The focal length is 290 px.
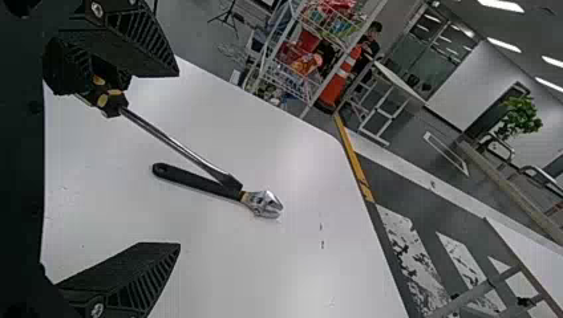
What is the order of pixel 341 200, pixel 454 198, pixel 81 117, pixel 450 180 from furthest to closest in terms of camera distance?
pixel 450 180, pixel 454 198, pixel 341 200, pixel 81 117

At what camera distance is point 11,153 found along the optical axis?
0.082m

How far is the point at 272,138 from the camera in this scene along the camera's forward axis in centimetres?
62.8

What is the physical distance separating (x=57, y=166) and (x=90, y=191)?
0.047 m

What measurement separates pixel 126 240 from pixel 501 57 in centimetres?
776.5

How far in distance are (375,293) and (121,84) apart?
0.419m

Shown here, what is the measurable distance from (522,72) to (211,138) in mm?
7887

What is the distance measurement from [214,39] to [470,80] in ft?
18.701

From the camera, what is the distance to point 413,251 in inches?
82.53

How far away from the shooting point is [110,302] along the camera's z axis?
10.8cm

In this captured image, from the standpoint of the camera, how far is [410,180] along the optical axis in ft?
10.726

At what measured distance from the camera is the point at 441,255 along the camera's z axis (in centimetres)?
229.6

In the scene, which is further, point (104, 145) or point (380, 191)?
point (380, 191)

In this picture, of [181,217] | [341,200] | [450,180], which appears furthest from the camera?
[450,180]

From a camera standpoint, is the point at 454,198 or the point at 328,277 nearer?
the point at 328,277

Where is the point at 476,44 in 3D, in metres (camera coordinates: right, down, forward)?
(3.944, -2.362, 5.936)

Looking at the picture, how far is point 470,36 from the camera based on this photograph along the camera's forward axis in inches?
230.95

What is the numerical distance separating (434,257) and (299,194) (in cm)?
214.2

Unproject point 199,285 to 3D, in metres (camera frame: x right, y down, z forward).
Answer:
(-0.089, 0.132, 0.296)

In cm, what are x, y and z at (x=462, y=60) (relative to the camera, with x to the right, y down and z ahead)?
(377.4, -208.9, 611.2)

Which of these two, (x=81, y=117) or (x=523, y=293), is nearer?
(x=81, y=117)

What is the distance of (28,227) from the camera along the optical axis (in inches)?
3.36

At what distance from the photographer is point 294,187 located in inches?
20.68
